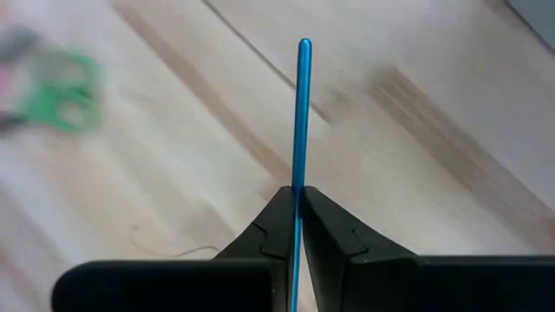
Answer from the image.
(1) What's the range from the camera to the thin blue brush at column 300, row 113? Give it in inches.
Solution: 4.1 in
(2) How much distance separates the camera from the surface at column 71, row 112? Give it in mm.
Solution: 204 mm
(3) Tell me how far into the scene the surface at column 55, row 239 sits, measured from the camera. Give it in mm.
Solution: 227 mm
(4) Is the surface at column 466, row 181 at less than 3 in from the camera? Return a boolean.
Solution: false
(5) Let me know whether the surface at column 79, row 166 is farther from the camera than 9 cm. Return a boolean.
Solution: true
